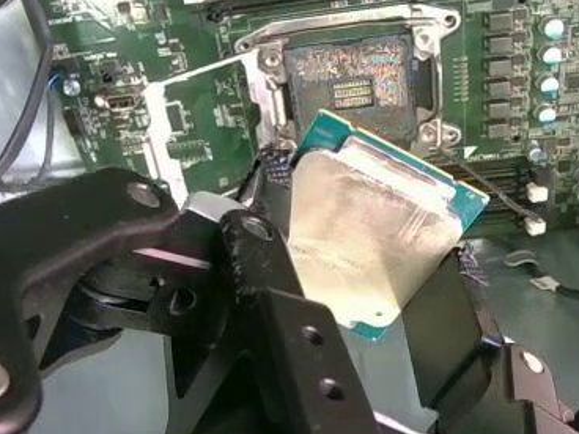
[request] Am I right that pixel [147, 290] is closer to the camera than pixel [120, 55], or not? Write 1 for yes and 0 for no.
[reply] 1
[request] From this vantage point, how far off is pixel [474, 41]? Tell me briefly.
[reply] Pixel [474, 41] sits about 11.4 in away.
[request] Which of these two is further from the camera: pixel [213, 370], pixel [24, 118]? Tell me briefly.
[reply] Pixel [24, 118], it's more distant.
[request] Figure out whether pixel [272, 419] or pixel [126, 40] is nearer the camera. Tell me briefly.
[reply] It looks like pixel [272, 419] is nearer.
